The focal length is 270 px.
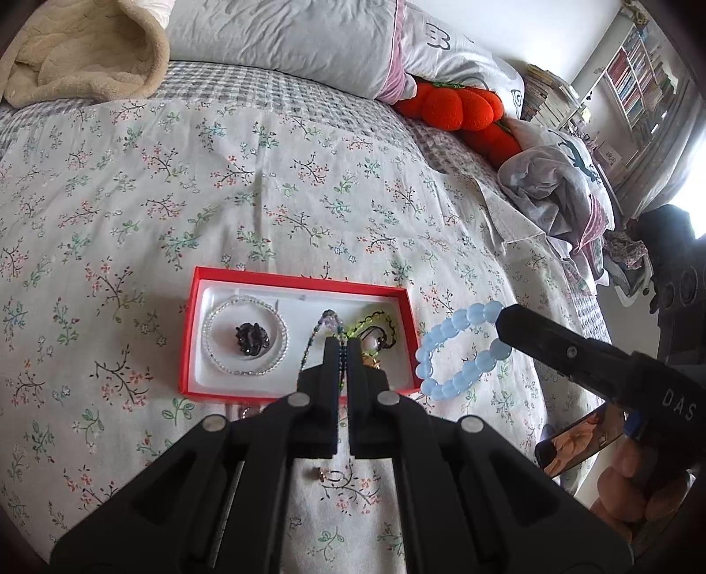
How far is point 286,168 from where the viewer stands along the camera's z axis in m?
0.361

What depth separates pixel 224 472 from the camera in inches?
2.09

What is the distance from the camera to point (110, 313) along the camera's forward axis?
17.2 centimetres

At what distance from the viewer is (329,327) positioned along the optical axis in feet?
0.705

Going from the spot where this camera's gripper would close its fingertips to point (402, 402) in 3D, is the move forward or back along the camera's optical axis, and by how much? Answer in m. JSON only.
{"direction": "back", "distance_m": 0.055}

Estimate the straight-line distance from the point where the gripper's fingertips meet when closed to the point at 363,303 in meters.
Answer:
0.105

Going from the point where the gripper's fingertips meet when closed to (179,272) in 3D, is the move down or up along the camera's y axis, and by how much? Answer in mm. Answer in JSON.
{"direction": "up", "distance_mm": 40}

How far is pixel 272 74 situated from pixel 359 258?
0.524 metres

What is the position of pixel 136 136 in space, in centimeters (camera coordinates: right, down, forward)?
(-29.4, -20.4, 26.6)

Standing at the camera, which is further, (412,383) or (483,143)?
(483,143)

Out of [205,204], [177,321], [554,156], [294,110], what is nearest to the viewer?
[177,321]

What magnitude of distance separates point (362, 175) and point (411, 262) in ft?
0.538

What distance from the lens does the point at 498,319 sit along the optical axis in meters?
0.108

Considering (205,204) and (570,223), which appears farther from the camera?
(570,223)

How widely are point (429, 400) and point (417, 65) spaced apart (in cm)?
81.9

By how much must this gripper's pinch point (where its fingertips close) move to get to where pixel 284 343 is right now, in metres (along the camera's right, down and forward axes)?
(-0.042, 0.014, 0.065)

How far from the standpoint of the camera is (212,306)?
0.614 feet

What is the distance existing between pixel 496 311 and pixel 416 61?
79.3 centimetres

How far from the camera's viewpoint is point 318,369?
0.316ft

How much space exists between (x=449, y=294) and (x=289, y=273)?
215 millimetres

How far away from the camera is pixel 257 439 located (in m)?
0.061

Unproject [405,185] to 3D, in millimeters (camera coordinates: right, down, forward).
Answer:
(108, -156, 432)

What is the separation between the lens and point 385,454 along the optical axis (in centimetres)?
6.5

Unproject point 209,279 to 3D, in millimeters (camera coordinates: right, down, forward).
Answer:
(-100, 1, 189)

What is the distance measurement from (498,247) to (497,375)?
0.905 feet

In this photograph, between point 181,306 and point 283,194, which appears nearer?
point 181,306

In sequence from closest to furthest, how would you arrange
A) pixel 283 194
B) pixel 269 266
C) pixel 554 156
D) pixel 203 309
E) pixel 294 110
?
pixel 203 309 → pixel 269 266 → pixel 283 194 → pixel 294 110 → pixel 554 156
